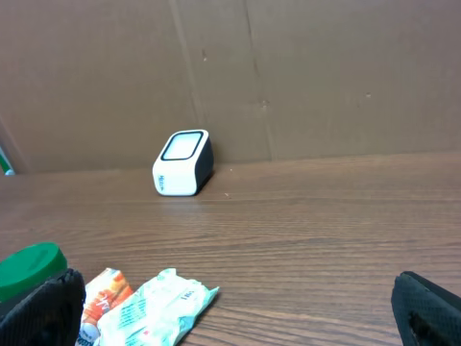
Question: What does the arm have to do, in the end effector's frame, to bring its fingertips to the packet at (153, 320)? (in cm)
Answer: Left by 8.9 centimetres / down by 18.3 centimetres / forward by 13.9 centimetres

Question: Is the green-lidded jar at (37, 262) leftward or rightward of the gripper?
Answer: Left

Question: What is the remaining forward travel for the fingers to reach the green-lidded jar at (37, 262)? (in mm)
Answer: 174 millimetres

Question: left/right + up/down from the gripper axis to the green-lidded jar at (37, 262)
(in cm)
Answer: Left by 21.3 centimetres / down by 14.4 centimetres

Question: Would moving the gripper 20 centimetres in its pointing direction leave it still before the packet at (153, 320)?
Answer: No

